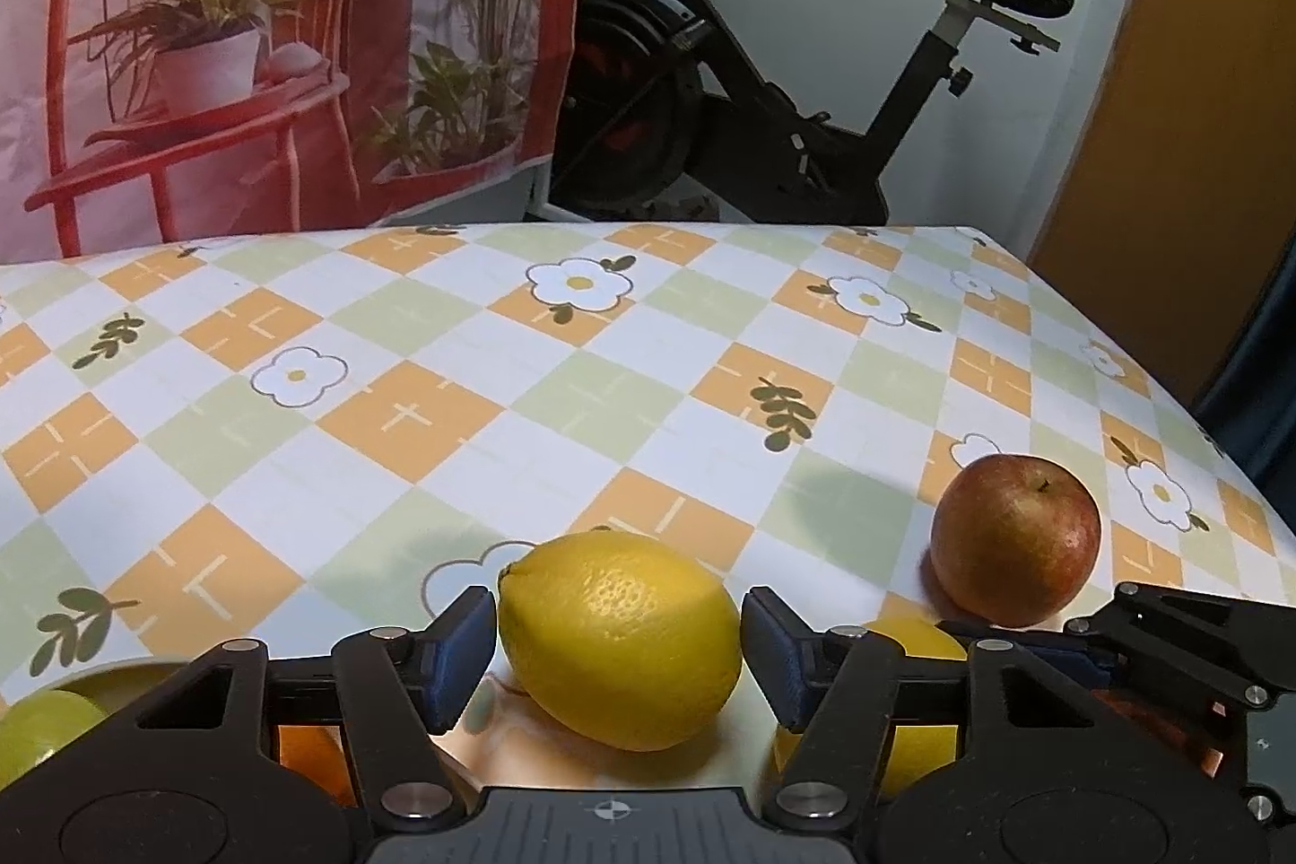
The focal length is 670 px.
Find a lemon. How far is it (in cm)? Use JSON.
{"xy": [619, 632], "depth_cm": 13.5}
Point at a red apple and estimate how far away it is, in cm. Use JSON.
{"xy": [1018, 524], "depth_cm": 19.0}
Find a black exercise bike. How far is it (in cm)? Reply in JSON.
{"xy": [639, 123], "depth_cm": 121.8}
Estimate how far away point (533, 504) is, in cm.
24.0
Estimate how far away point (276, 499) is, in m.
0.222
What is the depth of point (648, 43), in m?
1.096
